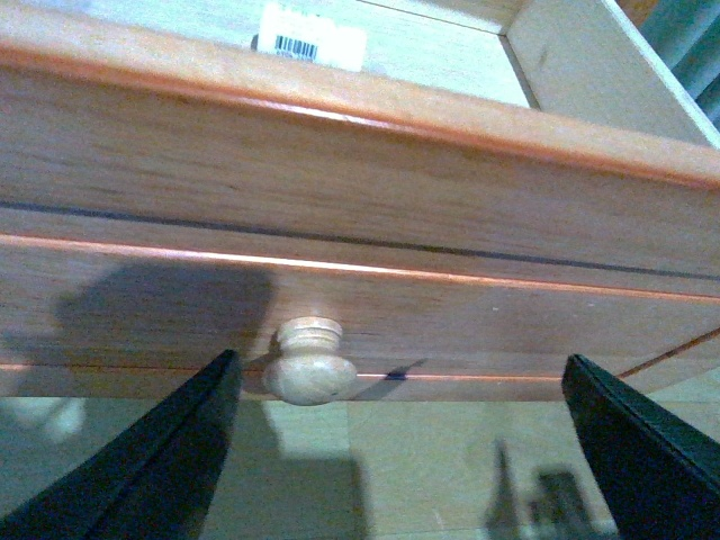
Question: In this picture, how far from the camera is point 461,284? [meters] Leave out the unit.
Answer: 0.104

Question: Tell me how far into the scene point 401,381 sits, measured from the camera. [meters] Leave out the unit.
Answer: 0.169

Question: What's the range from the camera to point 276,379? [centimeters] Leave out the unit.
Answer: 11.1

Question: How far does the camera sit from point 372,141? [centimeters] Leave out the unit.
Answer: 6.8

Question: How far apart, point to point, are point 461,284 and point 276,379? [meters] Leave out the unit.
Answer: 0.051

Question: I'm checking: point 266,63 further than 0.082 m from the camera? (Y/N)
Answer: N.

